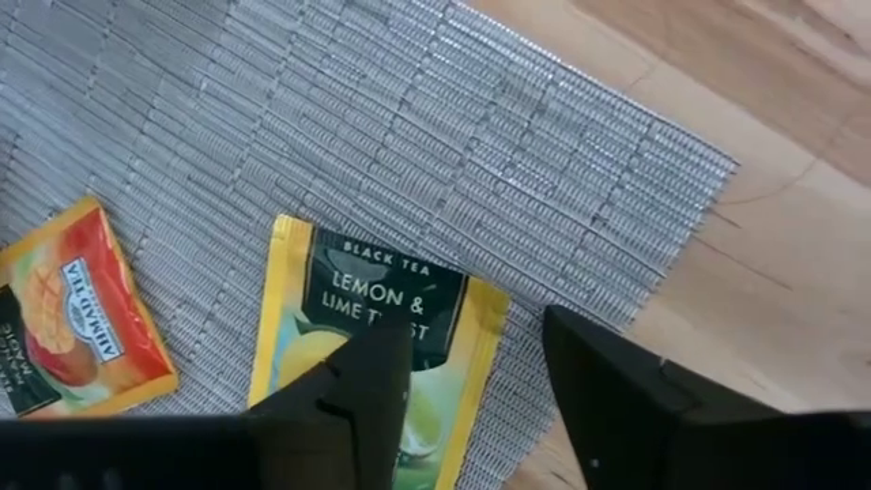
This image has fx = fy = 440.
To keep the yellow lemon-and-lime sachet near (436, 374) from colliding with the orange sachet near (75, 320), which sideways direction in the image should it not be moved, left or right?

left

If this photo were mirrored top-to-bottom, would the yellow lemon-and-lime sachet near (436, 374) appear on the left or right of the orange sachet near (75, 320)?

right

